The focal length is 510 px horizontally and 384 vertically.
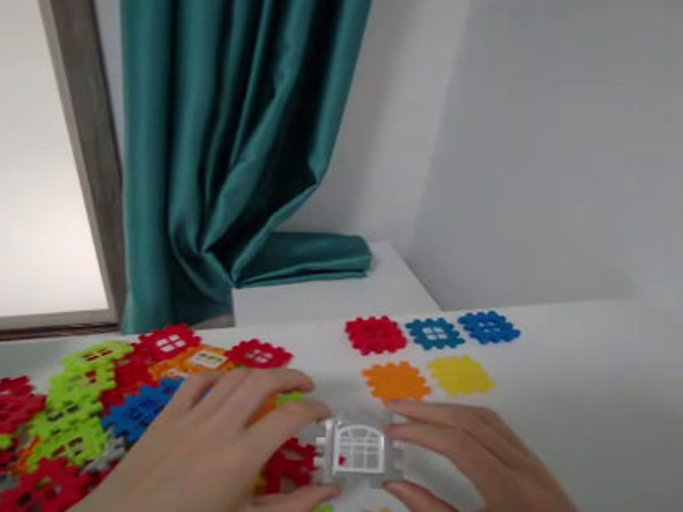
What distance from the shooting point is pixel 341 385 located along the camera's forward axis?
47.4cm

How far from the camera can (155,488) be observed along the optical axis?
0.267 metres

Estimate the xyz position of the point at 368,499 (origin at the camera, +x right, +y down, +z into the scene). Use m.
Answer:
(0.019, 0.227, 0.387)

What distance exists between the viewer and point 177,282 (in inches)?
46.38

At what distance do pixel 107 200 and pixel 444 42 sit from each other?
0.818 meters

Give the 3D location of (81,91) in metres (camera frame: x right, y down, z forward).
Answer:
(-0.466, -0.391, 0.860)

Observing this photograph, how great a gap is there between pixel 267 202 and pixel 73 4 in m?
0.576

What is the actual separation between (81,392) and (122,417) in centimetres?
5.9

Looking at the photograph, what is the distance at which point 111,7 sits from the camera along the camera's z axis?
0.779 metres

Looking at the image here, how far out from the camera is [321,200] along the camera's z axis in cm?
116.3

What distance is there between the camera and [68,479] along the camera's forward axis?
1.157ft

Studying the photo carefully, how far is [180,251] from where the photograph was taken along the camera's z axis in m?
1.063

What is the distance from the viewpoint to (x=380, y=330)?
21.24 inches

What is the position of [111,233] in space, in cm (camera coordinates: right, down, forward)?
(-50.9, -6.8, 111.0)

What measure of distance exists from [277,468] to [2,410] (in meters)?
0.228

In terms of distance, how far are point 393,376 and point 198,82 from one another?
2.072 feet

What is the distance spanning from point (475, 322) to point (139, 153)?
634mm

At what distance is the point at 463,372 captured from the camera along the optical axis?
0.514 meters
